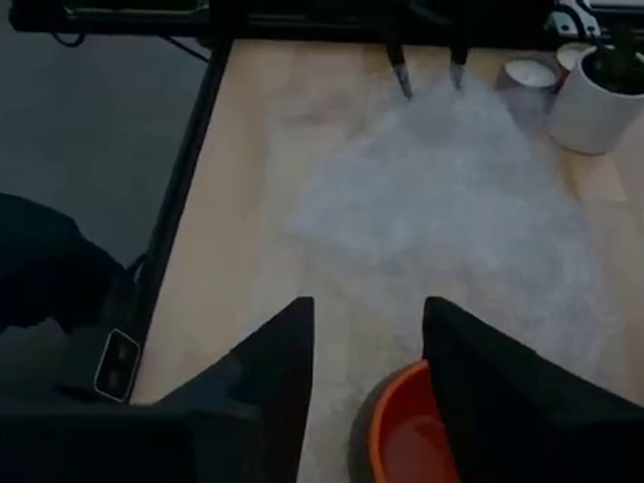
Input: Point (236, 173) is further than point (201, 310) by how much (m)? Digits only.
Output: 0.079
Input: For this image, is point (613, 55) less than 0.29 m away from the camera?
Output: No.
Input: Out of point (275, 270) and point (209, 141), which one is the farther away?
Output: point (209, 141)
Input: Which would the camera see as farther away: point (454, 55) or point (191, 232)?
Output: point (454, 55)
